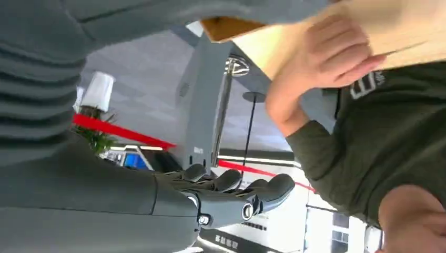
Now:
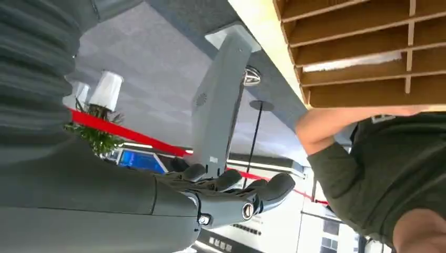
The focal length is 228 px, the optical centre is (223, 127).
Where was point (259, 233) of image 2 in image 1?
[264, 228]
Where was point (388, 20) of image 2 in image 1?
out of view
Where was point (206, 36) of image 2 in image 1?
[188, 26]
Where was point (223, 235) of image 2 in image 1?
[228, 233]
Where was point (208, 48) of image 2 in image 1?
[192, 39]
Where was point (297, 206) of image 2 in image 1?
[303, 200]
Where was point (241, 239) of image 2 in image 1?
[247, 235]
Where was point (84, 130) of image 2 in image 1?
[79, 131]
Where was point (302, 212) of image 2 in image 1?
[307, 206]
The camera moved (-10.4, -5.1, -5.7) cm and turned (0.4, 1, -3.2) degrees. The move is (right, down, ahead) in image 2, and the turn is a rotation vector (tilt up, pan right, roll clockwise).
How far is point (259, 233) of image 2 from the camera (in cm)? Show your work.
In image 1: (264, 228)
Lens distortion: small
Corrected for the turn = (264, 228) rotated by (-0.4, -1, 3.2) degrees = (254, 232)
Parallax in x = 254 − 259 = -5 px, too small to triangulate
Depth ≈ 517.1 cm
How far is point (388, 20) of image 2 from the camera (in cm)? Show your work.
In image 1: out of view, so can't triangulate
Depth ≈ 18.2 cm
